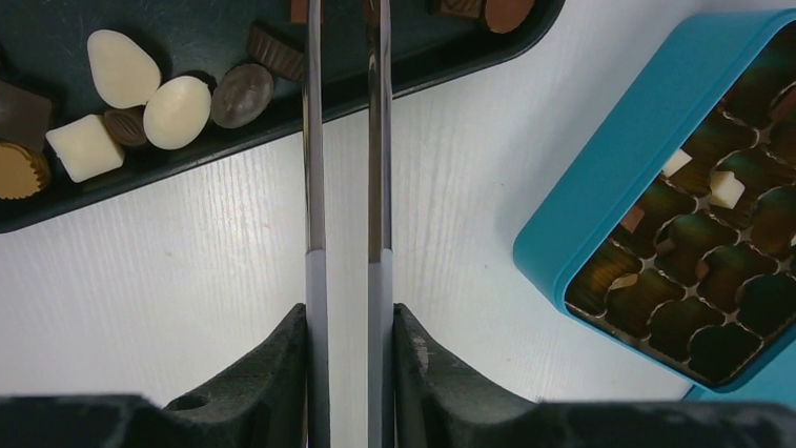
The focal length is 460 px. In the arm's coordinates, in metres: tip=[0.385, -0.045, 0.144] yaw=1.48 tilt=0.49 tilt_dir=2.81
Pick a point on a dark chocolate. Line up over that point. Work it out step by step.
Dark chocolate: pixel (17, 115)
Going straight down, the gripper lands at: (325, 197)
Error right in the picture ≈ -0.146 m
Error up in the picture ≈ 0.054 m
Picture right, in the arm's axes = (cos(yaw), sin(yaw)) = (cos(1.48), sin(1.48)) = (0.091, 0.996)
Picture up, in the arm's axes = (-sin(yaw), cos(yaw)) = (-0.996, 0.091)
Move = error right × picture right + error up × picture up = -0.146 × (0.091, 0.996) + 0.054 × (-0.996, 0.091) = (-0.067, -0.141) m
Target = tip + move = (0.385, -0.045) + (-0.067, -0.141) = (0.318, -0.186) m
Length of the move = √((-0.067)² + (-0.141)²) = 0.156 m
Lined up already (within 0.02 m)? 0.156 ≥ 0.02, so no
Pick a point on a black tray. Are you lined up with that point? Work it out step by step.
Black tray: pixel (190, 32)
Going straight down, the gripper lands at: (325, 197)
Error right in the picture ≈ -0.064 m
Error up in the picture ≈ 0.090 m
Picture right, in the arm's axes = (cos(yaw), sin(yaw)) = (cos(1.48), sin(1.48)) = (0.091, 0.996)
Picture up, in the arm's axes = (-sin(yaw), cos(yaw)) = (-0.996, 0.091)
Move = error right × picture right + error up × picture up = -0.064 × (0.091, 0.996) + 0.090 × (-0.996, 0.091) = (-0.095, -0.056) m
Target = tip + move = (0.385, -0.045) + (-0.095, -0.056) = (0.290, -0.101) m
Length of the move = √((-0.095)² + (-0.056)²) = 0.110 m
Lined up (within 0.02 m)? 0.110 ≥ 0.02, so no
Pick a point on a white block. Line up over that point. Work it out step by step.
White block: pixel (88, 151)
Going straight down, the gripper lands at: (325, 197)
Error right in the picture ≈ -0.118 m
Error up in the picture ≈ 0.035 m
Picture right, in the arm's axes = (cos(yaw), sin(yaw)) = (cos(1.48), sin(1.48)) = (0.091, 0.996)
Picture up, in the arm's axes = (-sin(yaw), cos(yaw)) = (-0.996, 0.091)
Move = error right × picture right + error up × picture up = -0.118 × (0.091, 0.996) + 0.035 × (-0.996, 0.091) = (-0.046, -0.114) m
Target = tip + move = (0.385, -0.045) + (-0.046, -0.114) = (0.339, -0.159) m
Length of the move = √((-0.046)² + (-0.114)²) = 0.123 m
Lined up already (within 0.02 m)? 0.123 ≥ 0.02, so no
